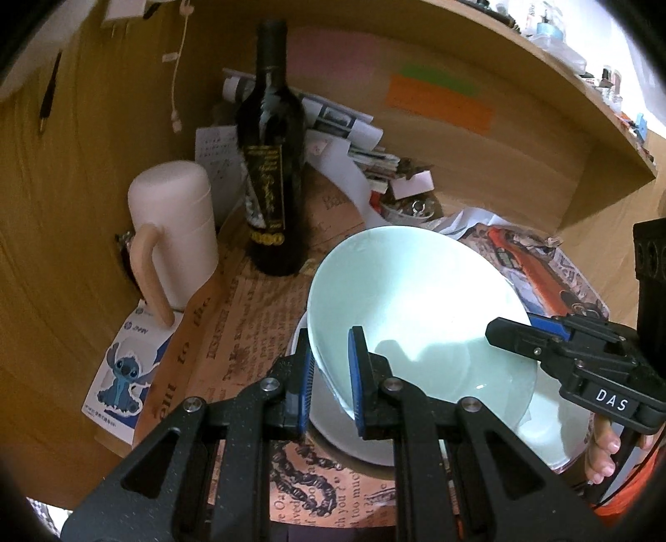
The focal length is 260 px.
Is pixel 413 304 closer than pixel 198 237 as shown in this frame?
Yes

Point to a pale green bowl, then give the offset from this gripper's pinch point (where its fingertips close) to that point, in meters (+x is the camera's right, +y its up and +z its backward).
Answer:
[416,300], offset (0.060, 0.012, -0.045)

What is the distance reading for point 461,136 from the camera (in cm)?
38.9

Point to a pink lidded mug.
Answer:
(175, 234)

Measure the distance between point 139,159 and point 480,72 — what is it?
52.4 cm

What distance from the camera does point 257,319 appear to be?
0.843 feet

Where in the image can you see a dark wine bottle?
(273,175)

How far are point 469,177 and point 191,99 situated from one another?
1.614 feet

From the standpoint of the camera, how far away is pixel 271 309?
266 millimetres

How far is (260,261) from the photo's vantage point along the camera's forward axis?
307mm

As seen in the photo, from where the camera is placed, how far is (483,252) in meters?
0.42

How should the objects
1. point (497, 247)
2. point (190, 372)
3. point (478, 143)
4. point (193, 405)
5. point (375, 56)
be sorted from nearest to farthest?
point (193, 405) < point (190, 372) < point (375, 56) < point (478, 143) < point (497, 247)

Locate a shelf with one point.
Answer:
(541,84)

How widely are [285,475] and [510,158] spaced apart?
606 mm

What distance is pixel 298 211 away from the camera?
10.86 inches

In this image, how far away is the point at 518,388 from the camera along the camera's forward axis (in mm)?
114

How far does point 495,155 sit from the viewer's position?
0.40 m

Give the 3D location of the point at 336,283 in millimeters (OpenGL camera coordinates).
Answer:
(2, -8, -149)

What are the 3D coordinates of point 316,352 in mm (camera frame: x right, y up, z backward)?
(-7, -35, -105)

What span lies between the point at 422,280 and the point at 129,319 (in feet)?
0.91

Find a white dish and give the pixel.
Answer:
(354, 442)

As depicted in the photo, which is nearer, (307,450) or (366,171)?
(307,450)
